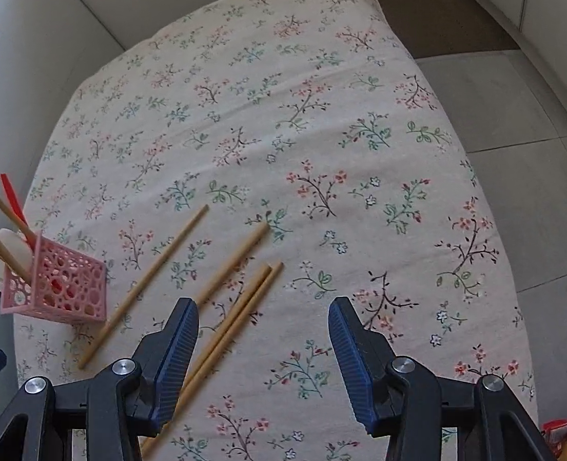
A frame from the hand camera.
> Work out whether the spot at column 249, row 294 or the spot at column 24, row 356 is the more distant one.
(A) the spot at column 24, row 356
(B) the spot at column 249, row 294
(A) the spot at column 24, row 356
> So which is further, the spot at column 496, row 41 or the spot at column 88, row 200?
(A) the spot at column 88, row 200
(B) the spot at column 496, row 41
(B) the spot at column 496, row 41
> What's the z-distance of the spot at column 314, row 91 from the camera?
(A) 21.5 cm
(B) 32.3 cm
(B) 32.3 cm
